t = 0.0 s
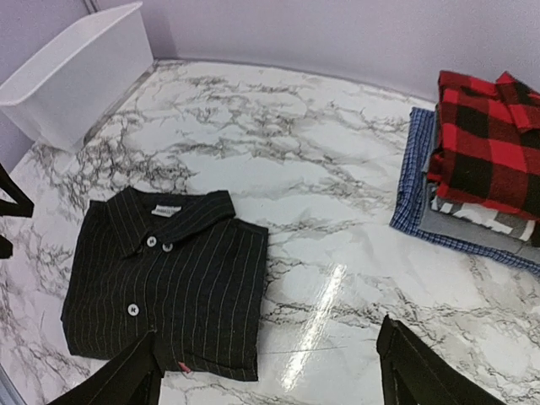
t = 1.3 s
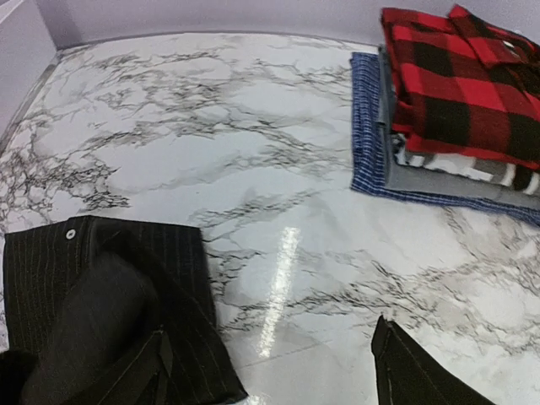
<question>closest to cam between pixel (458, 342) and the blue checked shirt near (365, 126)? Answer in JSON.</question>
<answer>{"estimate": "pixel (458, 342)"}</answer>
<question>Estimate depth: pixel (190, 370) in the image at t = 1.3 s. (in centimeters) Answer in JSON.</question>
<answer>{"estimate_cm": 18.4}</answer>
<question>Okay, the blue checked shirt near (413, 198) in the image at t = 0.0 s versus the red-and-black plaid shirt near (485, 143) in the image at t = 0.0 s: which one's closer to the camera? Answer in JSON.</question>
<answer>{"estimate": "red-and-black plaid shirt"}</answer>
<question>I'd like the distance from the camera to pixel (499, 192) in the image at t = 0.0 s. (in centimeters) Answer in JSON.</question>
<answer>{"estimate_cm": 19.5}</answer>
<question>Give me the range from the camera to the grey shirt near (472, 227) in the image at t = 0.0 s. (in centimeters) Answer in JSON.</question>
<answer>{"estimate_cm": 25.0}</answer>
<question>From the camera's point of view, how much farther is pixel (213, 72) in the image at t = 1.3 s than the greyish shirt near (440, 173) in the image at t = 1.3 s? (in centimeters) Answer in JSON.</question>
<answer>{"estimate_cm": 14.1}</answer>
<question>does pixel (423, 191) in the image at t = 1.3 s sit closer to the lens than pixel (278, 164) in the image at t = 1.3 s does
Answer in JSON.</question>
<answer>{"estimate": true}</answer>
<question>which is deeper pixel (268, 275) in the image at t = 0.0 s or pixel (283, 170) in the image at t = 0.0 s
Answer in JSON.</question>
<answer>{"estimate": "pixel (283, 170) in the image at t = 0.0 s"}</answer>
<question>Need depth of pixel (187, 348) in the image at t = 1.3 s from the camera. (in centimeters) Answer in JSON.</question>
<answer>{"estimate_cm": 18.9}</answer>
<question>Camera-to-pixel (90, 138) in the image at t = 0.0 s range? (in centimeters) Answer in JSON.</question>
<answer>{"estimate_cm": 50.8}</answer>
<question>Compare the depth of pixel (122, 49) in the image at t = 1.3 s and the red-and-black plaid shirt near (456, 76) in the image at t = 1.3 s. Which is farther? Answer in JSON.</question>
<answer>{"estimate": "pixel (122, 49) in the image at t = 1.3 s"}</answer>
